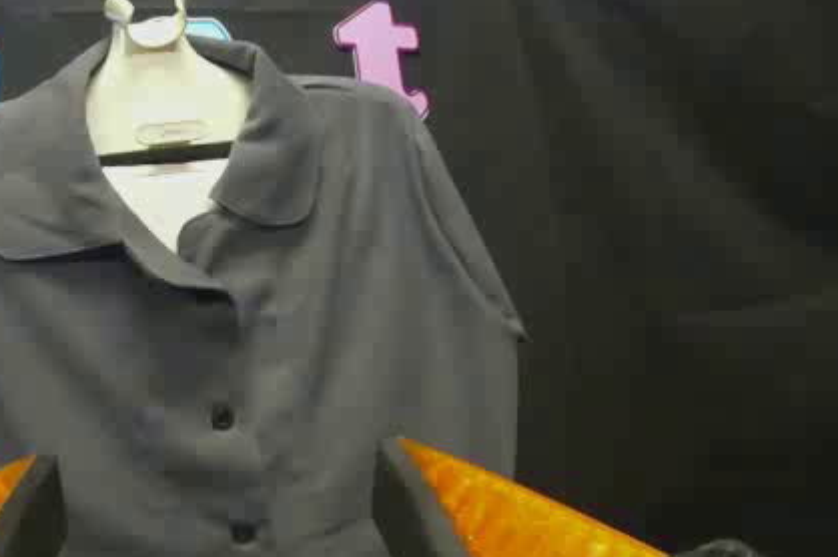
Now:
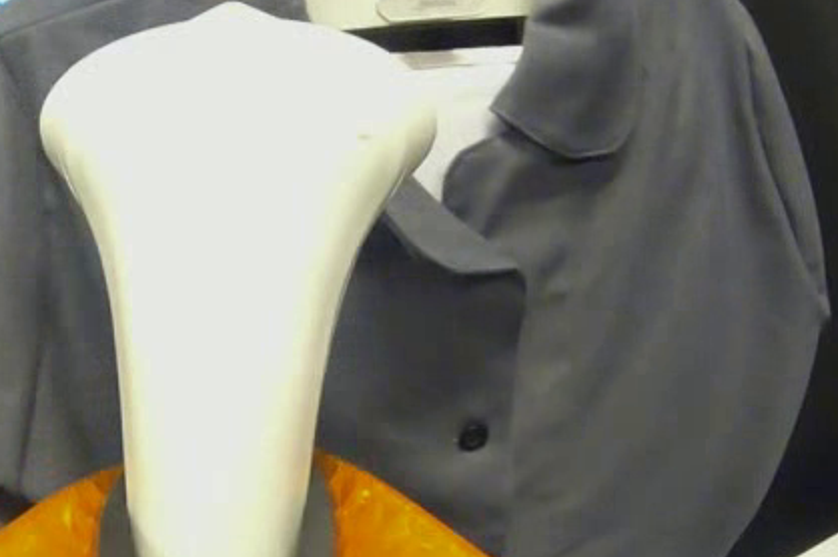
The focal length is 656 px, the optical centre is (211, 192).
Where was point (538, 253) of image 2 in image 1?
[249, 288]
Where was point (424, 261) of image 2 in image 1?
[152, 277]
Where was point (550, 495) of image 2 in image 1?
[300, 474]
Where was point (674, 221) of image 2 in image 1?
[360, 267]
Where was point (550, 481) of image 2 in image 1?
[296, 460]
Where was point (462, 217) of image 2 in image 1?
[189, 261]
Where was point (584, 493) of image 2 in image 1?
[328, 472]
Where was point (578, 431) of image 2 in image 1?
[307, 419]
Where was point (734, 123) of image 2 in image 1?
[411, 199]
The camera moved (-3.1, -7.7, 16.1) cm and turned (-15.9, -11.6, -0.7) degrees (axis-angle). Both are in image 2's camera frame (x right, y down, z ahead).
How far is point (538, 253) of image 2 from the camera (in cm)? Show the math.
In image 1: (249, 288)
Lens distortion: too large to triangulate
Estimated depth ~ 26.4 cm
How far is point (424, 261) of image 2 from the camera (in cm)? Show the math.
In image 1: (152, 277)
Lens distortion: too large to triangulate
Estimated depth ~ 25.6 cm
